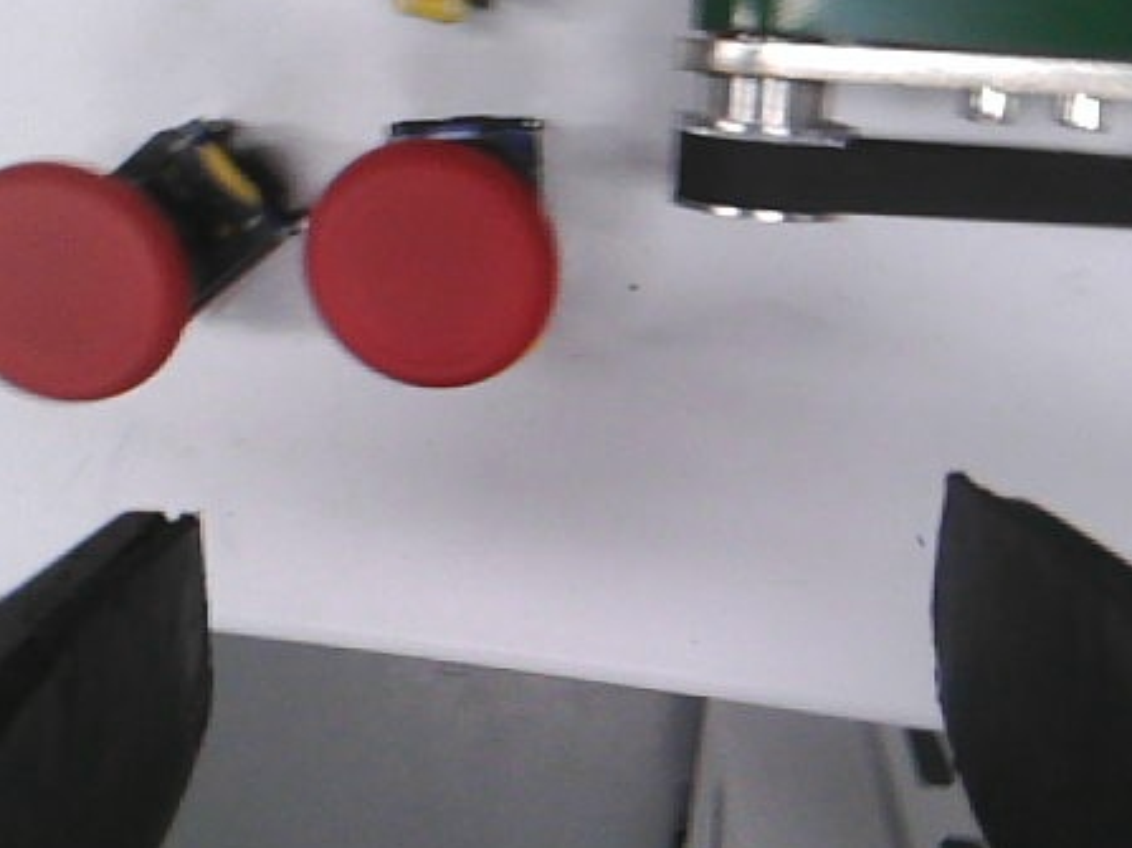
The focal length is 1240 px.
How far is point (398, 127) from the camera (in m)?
0.249
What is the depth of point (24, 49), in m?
0.256
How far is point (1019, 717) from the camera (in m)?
0.102
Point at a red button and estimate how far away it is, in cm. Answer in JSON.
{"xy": [62, 269], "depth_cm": 18.7}
